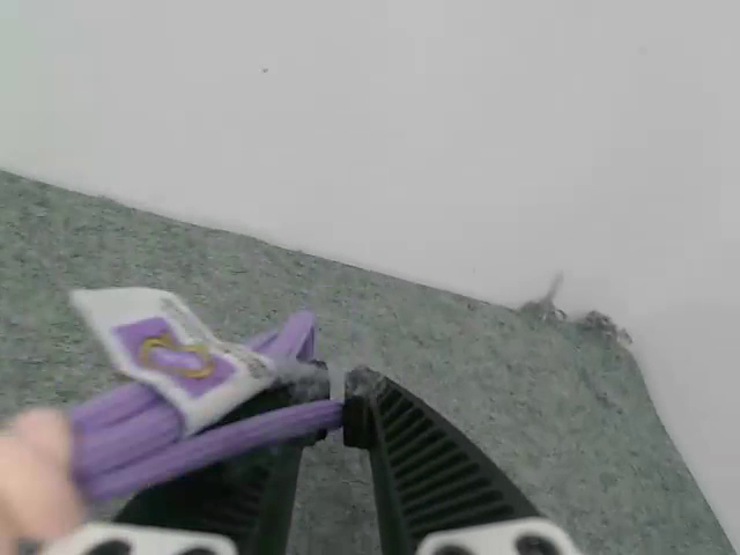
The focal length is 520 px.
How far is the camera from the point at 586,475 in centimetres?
39.9

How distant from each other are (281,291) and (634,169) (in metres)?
0.302

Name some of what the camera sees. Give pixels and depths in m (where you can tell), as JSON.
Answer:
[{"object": "white label", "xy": [174, 341]}, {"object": "white wall", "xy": [405, 116], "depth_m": 0.367}, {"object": "purple strap", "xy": [208, 438]}]

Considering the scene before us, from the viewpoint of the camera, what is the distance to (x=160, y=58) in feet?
1.044

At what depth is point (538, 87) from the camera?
1.210 feet

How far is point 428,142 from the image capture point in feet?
1.263

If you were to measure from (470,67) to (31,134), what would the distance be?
290 mm

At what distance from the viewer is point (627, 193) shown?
0.445 m

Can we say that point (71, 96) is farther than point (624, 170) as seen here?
No

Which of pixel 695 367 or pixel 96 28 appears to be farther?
pixel 695 367

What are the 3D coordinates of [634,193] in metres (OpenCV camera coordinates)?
(0.216, -0.072, 0.446)

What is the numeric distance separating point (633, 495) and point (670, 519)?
35 mm

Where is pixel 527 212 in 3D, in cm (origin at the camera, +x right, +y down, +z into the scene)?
(12.5, -5.6, 44.3)

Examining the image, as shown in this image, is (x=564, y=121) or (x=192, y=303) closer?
(x=192, y=303)

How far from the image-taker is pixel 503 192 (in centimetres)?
42.5

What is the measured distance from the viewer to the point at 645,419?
0.484 meters

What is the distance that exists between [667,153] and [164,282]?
0.397 meters

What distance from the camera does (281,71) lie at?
33.4cm
